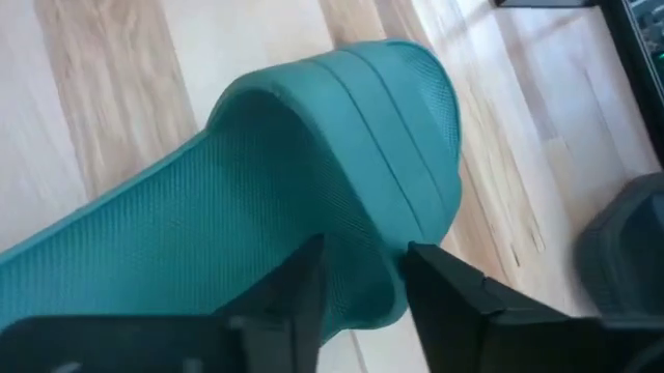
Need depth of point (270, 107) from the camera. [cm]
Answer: about 11.7 cm
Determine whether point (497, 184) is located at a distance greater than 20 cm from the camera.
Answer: yes
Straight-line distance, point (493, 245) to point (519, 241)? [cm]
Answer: about 2.9 cm
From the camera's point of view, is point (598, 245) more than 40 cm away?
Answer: no
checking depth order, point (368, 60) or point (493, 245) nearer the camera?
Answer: point (368, 60)
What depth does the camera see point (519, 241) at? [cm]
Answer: about 24.0 cm
